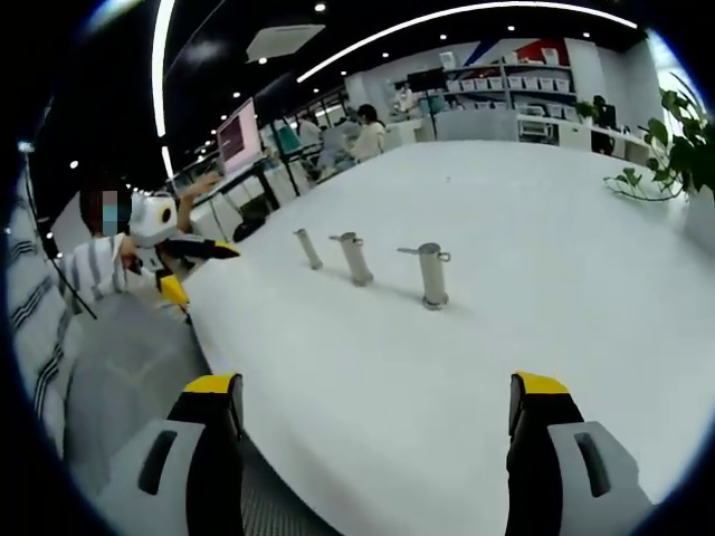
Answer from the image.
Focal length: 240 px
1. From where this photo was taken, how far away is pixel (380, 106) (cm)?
About 450.4 centimeters.
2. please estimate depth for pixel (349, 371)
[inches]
Depth: 7.7 inches.
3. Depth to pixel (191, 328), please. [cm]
Maybe 33.3 centimeters.
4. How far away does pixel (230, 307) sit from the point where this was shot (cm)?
It's roughly 33.4 centimeters from the lens.
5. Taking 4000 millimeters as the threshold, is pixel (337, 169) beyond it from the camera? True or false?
false
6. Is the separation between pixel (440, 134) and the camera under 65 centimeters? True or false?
false
